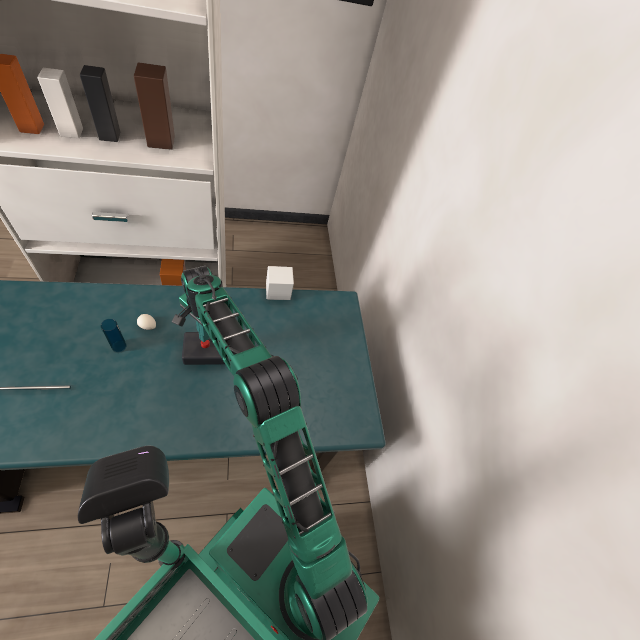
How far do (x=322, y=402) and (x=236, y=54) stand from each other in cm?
167.9

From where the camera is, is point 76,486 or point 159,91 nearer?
point 159,91

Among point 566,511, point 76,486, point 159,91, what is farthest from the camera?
point 76,486

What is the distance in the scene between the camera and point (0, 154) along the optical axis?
1040 mm

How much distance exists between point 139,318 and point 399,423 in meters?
1.013

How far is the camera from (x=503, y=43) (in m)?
0.955

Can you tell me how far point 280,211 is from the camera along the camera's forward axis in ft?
8.821

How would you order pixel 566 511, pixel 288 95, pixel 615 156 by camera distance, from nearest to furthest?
1. pixel 615 156
2. pixel 566 511
3. pixel 288 95

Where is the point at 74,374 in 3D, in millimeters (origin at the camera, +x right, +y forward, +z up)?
(-741, 1187, -164)

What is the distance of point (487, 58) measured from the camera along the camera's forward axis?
101.6cm

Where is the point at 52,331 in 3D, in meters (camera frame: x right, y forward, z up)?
(-0.848, 1.248, -0.036)

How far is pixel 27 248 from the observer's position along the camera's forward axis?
4.357 ft

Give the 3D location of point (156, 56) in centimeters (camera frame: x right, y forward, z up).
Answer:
(-47.9, 115.3, 77.2)

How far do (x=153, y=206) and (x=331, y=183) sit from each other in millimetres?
1534

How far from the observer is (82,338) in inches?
49.34

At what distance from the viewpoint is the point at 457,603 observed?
1.113m

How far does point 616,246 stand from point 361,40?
1725mm

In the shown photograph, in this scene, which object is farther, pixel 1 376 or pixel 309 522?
pixel 1 376

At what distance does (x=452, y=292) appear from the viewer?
116.4cm

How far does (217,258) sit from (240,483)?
1027 mm

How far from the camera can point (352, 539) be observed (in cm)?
174.9

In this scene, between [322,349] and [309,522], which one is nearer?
[309,522]

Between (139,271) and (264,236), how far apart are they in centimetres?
101.6
